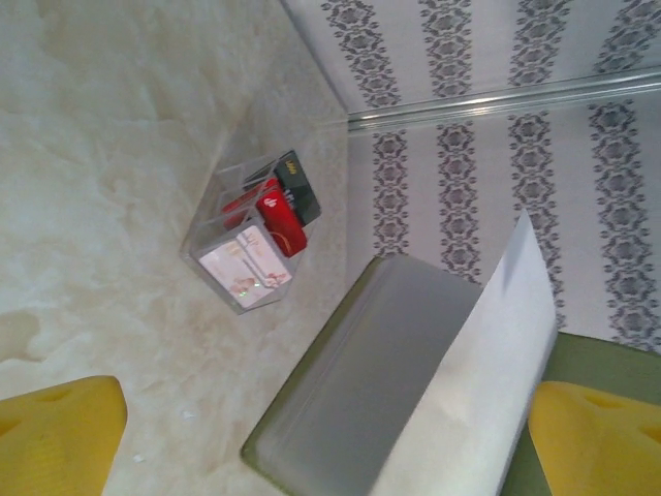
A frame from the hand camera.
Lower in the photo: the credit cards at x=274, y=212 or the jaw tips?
the jaw tips
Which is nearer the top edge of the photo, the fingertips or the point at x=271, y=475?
the fingertips
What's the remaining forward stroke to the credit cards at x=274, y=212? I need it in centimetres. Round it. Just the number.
27
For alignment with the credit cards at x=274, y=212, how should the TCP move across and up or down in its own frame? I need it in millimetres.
left 47, down 57
